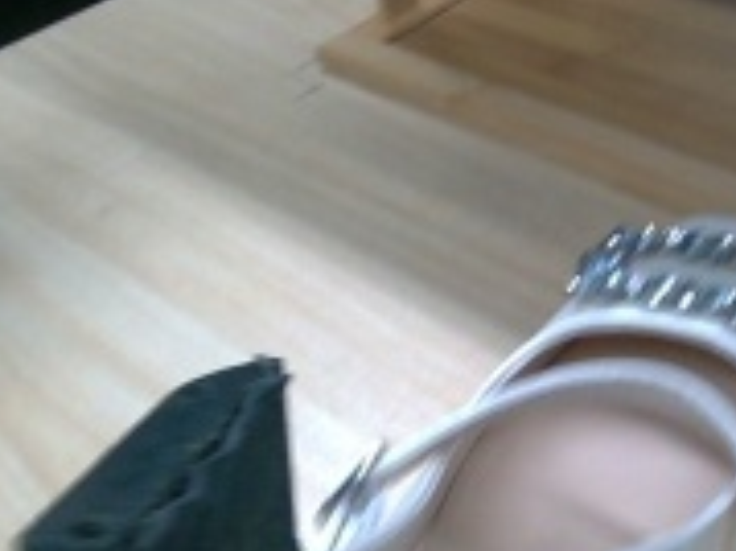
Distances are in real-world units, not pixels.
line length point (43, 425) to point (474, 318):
0.131m
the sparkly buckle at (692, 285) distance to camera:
0.204m
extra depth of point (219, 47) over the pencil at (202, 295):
No pencil in view
